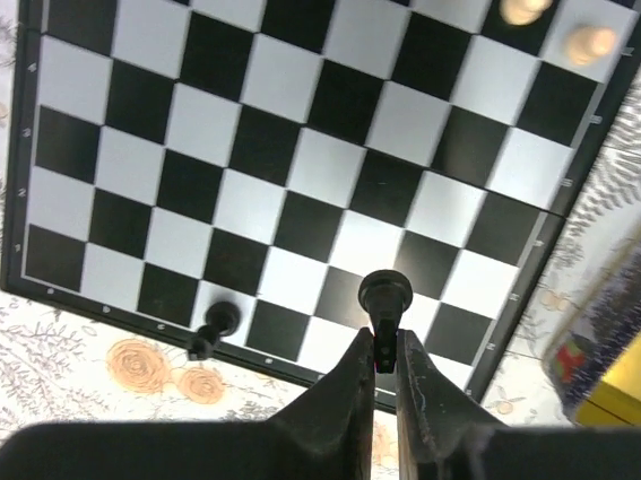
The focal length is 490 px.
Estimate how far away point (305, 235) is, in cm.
25.4
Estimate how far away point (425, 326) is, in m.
0.270
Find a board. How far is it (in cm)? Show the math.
Position in the image: (274, 147)
Edges: (11, 159), (573, 199)
Apparent size = sqrt((573 - 11)**2 + (199 - 159)**2) = 563 px
Actual size ~ 28.6 cm
Depth = focal length * actual size / apparent size = 490 * 28.6 / 563 = 24.9 cm
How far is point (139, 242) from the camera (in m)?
0.258
